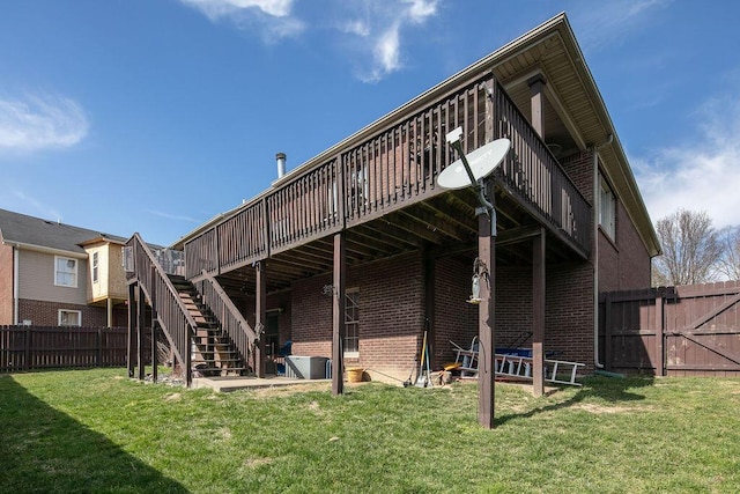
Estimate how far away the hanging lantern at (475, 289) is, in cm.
561.7
